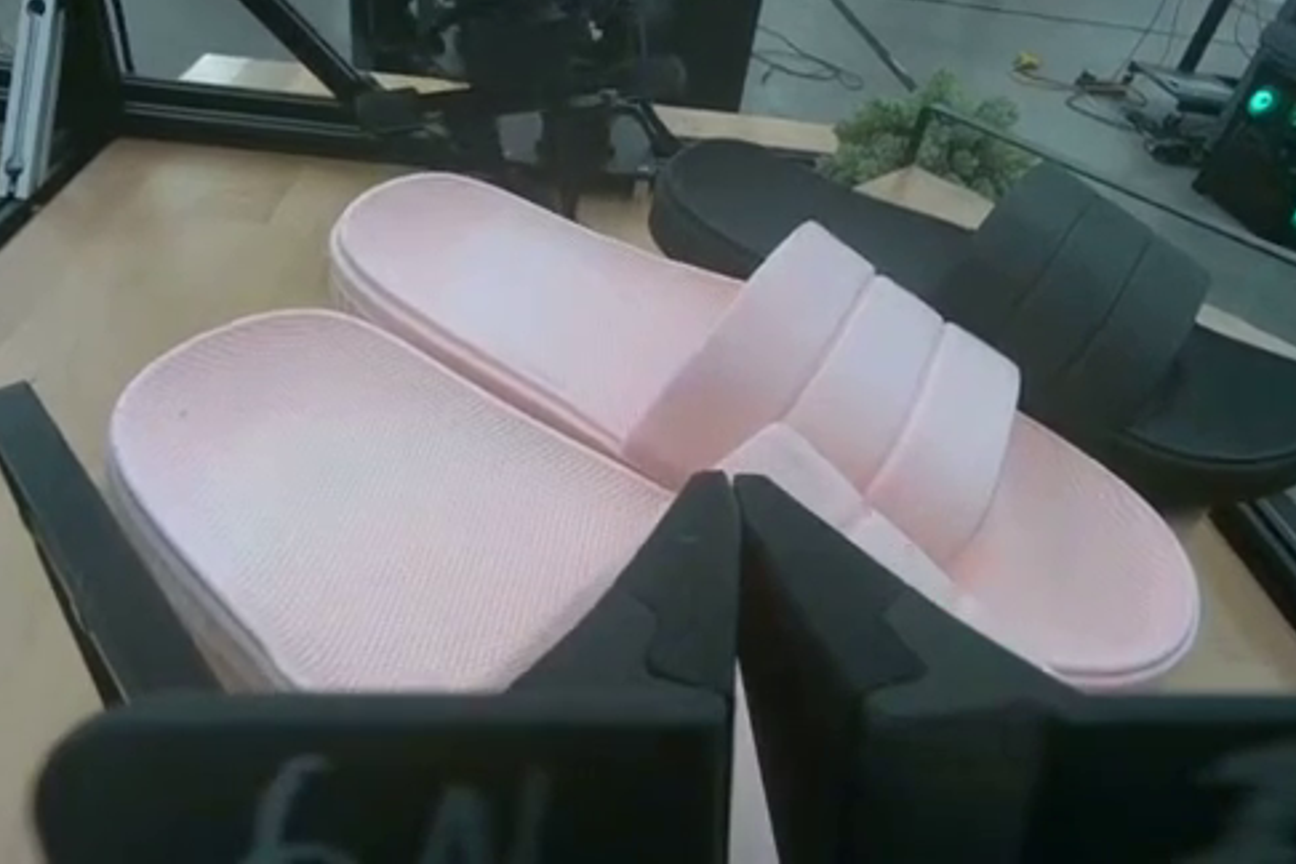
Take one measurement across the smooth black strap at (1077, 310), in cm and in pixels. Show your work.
Physical size ≈ 6.6 cm
Opposite edges: (976, 238), (1165, 374)
Apparent size = √((1165 - 976)² + (374 - 238)²) = 233 px
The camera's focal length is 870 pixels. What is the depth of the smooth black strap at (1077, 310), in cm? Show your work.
Depth = focal length × physical size / apparent size = 870 × 6.6 / 233 = 24.6 cm
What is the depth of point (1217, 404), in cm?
25.3
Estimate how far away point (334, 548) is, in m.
0.16
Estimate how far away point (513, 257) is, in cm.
24.2
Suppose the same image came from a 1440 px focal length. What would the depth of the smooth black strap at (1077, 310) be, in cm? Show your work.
Depth = focal length × physical size / apparent size = 1440 × 6.6 / 233 = 40.8 cm
